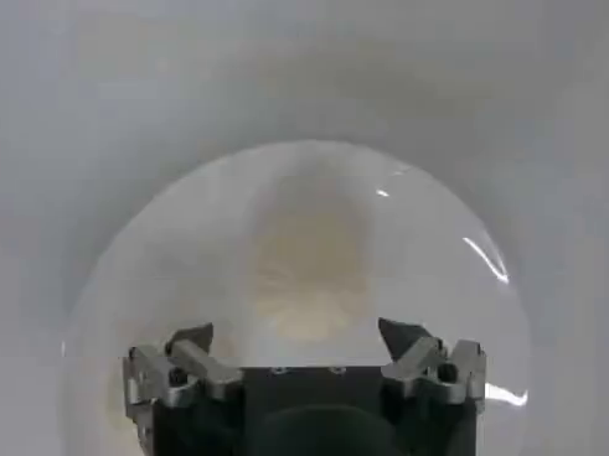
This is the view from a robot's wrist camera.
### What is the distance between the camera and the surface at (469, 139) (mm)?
300 millimetres.

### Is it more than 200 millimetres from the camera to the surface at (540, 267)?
Yes.

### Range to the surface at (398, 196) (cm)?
27.3 centimetres.

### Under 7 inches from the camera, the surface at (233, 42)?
No.

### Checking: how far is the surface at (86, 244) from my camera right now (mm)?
244 millimetres.

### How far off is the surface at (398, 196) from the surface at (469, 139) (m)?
0.076 metres.

